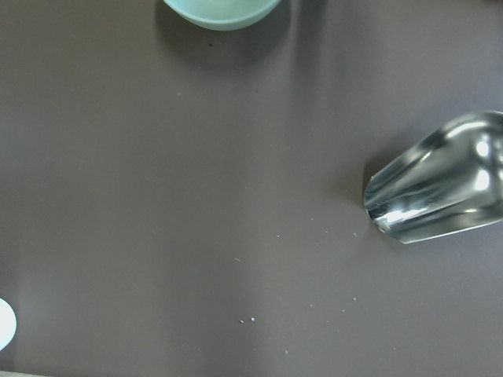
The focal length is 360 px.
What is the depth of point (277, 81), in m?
0.360
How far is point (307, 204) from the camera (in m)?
0.358
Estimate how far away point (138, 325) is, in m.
0.366
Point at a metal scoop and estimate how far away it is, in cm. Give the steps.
Position in the image: (441, 188)
Endpoints: (427, 136), (452, 232)
Apparent size = √((452 − 427)² + (232 − 136)²) = 99 px
True size ≈ 9.1 cm
Distance from the camera = focal length × true size / apparent size = 360 × 9.1 / 99 = 33.1 cm
